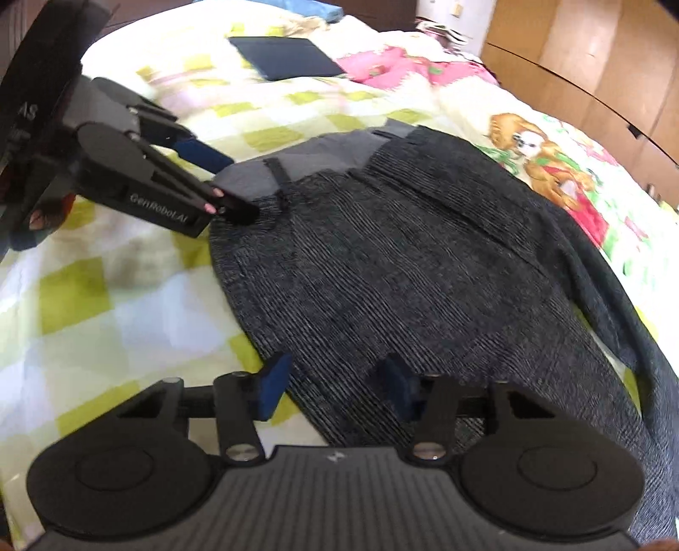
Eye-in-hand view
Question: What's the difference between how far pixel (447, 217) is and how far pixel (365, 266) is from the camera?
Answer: 3.7 cm.

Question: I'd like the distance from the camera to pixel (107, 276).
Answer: 17.2 cm.

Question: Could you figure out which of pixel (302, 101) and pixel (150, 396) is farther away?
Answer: Pixel (302, 101).

